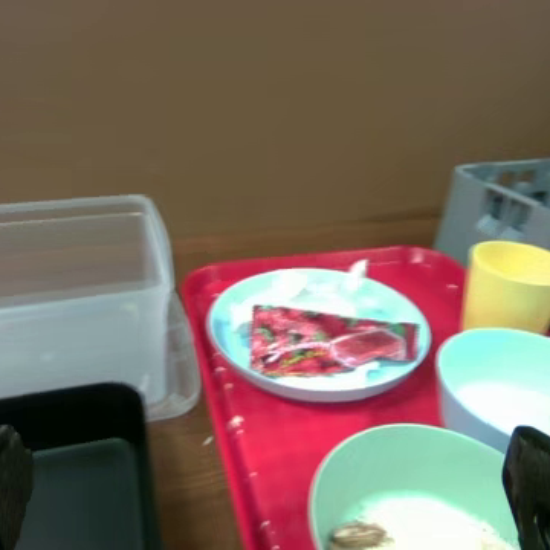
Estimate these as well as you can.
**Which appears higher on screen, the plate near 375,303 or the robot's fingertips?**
the plate near 375,303

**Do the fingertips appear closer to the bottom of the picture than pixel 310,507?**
no

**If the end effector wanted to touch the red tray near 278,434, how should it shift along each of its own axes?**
0.7 centimetres right, 17.0 centimetres down and 18.2 centimetres forward

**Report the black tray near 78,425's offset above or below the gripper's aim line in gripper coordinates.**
15.2 centimetres down

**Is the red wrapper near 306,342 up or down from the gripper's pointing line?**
down

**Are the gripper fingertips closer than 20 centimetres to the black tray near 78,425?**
no

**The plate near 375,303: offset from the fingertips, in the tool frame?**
9.9 centimetres right, 15.6 centimetres down and 33.9 centimetres forward

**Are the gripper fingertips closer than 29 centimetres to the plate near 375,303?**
no

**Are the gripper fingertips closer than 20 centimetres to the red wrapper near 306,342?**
no

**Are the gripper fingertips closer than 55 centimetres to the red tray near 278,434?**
yes

